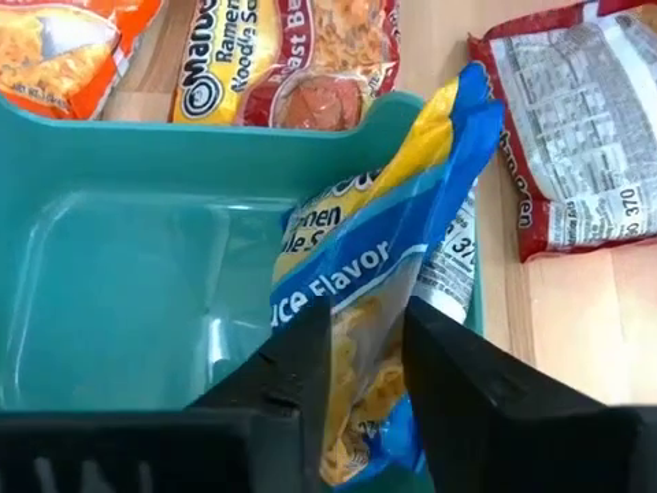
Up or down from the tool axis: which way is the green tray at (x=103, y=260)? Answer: Move the gripper down.
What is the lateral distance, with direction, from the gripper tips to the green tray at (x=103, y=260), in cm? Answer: That's 11.9 centimeters to the left.
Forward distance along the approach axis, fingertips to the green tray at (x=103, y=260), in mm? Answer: Around 98 millimeters forward.
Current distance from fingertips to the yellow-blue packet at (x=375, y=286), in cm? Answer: Roughly 0.8 centimeters.
